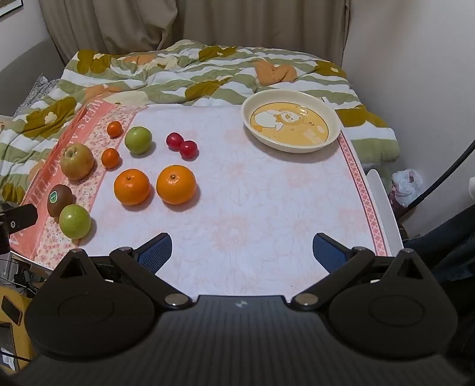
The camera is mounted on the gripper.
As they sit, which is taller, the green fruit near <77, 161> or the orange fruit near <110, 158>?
The green fruit.
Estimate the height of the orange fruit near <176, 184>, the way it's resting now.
46 mm.
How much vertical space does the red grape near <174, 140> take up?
22 mm.
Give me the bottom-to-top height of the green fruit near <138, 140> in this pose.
47 mm.
